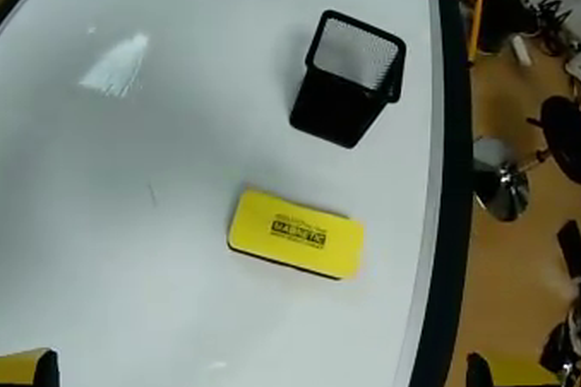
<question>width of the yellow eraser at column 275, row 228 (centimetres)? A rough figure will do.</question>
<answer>Best guess: 5 centimetres.</answer>
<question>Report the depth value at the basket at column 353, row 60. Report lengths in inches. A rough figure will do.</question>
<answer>Maybe 12 inches.</answer>
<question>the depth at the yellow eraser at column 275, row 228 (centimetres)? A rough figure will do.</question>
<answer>Estimated at 29 centimetres.</answer>
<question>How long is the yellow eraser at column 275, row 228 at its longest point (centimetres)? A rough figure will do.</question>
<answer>Roughly 11 centimetres at its longest.</answer>
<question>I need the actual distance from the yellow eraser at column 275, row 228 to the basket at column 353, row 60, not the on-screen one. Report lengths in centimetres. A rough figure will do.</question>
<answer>It's about 17 centimetres.</answer>
